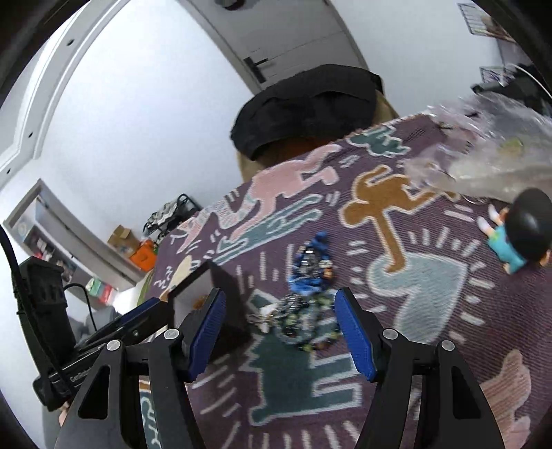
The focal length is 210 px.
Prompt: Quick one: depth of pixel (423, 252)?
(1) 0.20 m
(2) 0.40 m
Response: 1

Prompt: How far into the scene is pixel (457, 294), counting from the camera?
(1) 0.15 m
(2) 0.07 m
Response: 1

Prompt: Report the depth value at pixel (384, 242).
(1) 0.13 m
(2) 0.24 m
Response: 2

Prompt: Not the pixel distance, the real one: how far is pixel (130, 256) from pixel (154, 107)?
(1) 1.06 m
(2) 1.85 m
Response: 2

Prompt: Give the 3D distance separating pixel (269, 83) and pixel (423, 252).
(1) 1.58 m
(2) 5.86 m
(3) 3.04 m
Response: 1

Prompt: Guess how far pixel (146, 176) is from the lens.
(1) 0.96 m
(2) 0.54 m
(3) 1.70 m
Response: 3

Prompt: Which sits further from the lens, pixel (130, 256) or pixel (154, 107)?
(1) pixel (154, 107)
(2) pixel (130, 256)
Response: 2

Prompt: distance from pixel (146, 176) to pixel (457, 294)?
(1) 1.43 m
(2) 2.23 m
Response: 2

